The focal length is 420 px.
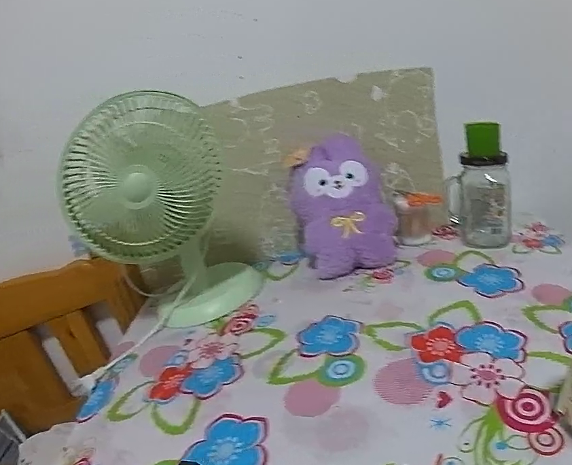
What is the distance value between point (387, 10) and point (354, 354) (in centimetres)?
55.2

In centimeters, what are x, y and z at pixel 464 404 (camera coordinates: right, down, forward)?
(14.7, 14.0, 30.3)

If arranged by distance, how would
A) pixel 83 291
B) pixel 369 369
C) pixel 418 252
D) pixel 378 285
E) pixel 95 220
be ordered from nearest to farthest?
pixel 369 369 < pixel 95 220 < pixel 378 285 < pixel 418 252 < pixel 83 291

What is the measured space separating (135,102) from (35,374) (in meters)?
0.668

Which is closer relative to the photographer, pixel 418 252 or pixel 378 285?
pixel 378 285

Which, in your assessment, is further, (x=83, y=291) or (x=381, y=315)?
(x=83, y=291)

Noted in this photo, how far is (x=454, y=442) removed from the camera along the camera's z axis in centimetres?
26.7

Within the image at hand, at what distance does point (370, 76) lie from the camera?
657 mm

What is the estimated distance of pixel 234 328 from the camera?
537mm

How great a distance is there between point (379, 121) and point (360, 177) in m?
0.130

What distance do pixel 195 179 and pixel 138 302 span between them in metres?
0.343

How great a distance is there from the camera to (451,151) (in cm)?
68.5

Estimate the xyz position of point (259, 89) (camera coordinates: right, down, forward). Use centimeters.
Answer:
(-5.3, -23.8, 66.8)

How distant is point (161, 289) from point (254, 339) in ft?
1.047

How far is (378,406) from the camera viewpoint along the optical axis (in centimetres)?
32.9

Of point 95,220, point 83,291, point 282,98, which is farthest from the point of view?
point 83,291

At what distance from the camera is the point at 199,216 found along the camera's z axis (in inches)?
20.56

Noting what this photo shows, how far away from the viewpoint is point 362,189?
0.607m

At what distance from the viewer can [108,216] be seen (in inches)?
19.23

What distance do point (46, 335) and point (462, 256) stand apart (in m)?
0.826

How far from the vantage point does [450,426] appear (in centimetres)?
28.4

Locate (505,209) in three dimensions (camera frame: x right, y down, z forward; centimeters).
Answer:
(31.6, -4.7, 56.0)

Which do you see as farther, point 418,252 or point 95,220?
point 418,252
